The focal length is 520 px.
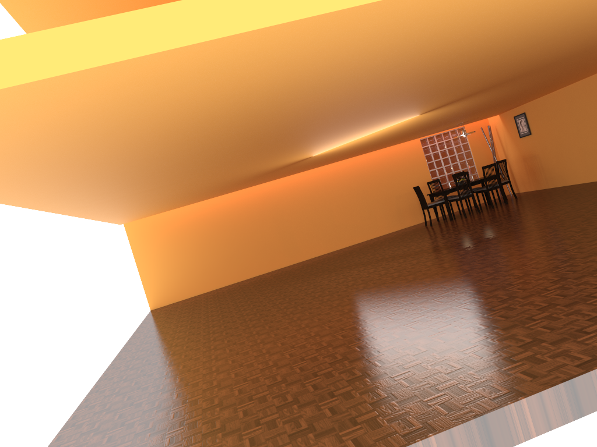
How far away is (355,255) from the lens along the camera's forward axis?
880 cm

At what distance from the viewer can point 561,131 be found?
30.6 ft

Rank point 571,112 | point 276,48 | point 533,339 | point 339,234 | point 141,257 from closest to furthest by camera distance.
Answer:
1. point 276,48
2. point 533,339
3. point 571,112
4. point 141,257
5. point 339,234

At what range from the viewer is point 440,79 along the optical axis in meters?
4.33

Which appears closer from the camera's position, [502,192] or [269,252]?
[502,192]

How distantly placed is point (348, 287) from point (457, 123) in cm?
536

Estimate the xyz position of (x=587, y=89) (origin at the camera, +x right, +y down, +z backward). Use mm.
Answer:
(4743, -2192, -8471)

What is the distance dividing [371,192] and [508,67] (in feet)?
19.9

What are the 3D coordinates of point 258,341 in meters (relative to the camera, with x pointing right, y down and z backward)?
(-0.35, 1.05, -4.60)

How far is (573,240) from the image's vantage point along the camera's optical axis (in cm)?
478

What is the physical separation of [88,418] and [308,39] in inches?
123

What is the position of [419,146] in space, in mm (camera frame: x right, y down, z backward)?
(2583, -1637, -11037)

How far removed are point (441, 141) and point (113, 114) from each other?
960 cm

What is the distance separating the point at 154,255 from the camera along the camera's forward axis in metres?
9.99

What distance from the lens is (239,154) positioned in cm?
514

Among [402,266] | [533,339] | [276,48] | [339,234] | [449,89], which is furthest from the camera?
[339,234]

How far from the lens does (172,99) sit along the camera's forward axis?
2.54 m

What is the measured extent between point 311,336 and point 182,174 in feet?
7.32

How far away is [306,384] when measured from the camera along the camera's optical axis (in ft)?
10.1

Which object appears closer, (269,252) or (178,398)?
(178,398)

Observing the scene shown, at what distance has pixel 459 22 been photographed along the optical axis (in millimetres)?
2739

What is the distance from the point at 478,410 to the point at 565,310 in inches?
47.8

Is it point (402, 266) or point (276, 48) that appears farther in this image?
point (402, 266)
